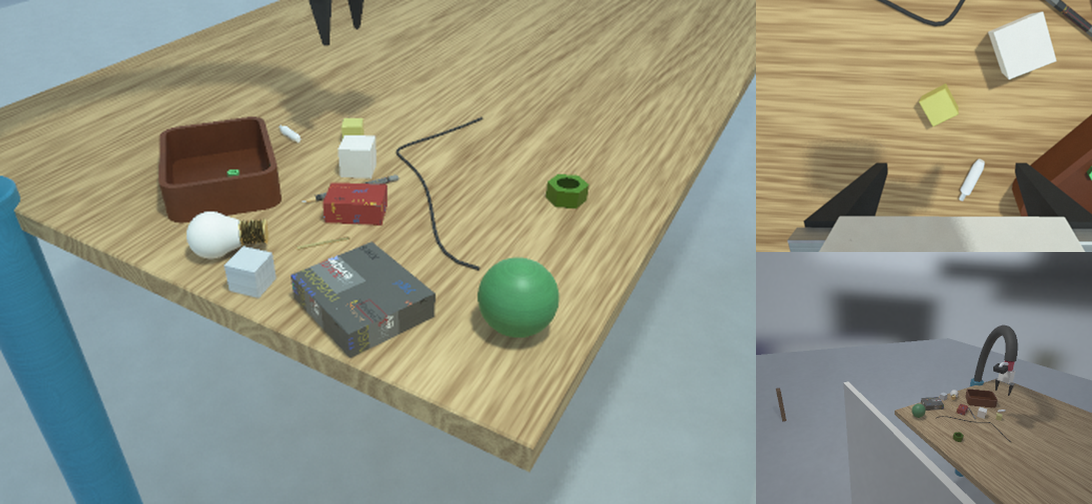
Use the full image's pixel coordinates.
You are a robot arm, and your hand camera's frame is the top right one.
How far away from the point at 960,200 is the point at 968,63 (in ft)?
0.460

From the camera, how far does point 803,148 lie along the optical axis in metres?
0.302

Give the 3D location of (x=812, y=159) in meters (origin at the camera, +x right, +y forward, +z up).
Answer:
(-0.115, 0.305, -0.035)

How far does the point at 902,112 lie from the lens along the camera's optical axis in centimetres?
27.8

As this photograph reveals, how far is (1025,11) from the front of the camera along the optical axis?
0.237 m

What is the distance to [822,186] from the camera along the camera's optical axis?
315 mm

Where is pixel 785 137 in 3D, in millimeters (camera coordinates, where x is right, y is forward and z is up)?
(-140, 300, -11)

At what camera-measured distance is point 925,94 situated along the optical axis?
26.6 cm

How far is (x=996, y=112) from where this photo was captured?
0.880 feet

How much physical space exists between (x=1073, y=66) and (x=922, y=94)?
13.9cm

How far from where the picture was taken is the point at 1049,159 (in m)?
0.261

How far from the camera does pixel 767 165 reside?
31.3 centimetres
